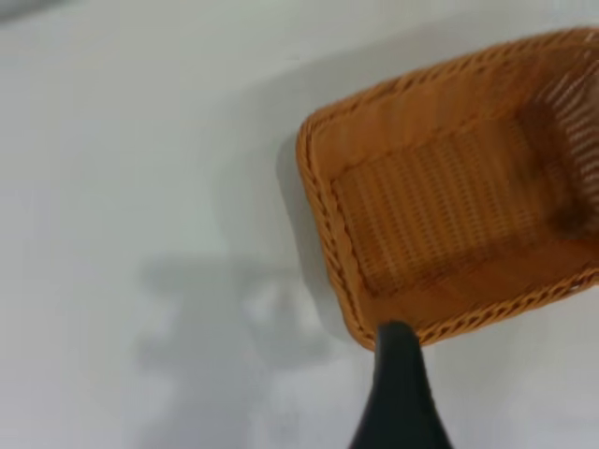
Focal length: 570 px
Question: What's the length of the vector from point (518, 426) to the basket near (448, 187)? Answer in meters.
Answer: ~0.236 m

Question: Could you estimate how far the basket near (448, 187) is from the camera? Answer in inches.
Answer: Around 20.6 in.

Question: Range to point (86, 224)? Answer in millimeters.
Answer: Maybe 509 mm.

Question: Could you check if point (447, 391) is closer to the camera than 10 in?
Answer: No

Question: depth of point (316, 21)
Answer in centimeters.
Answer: Point (316, 21) sits about 55.1 cm away.

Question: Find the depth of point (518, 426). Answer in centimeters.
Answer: Its depth is about 54.5 cm.

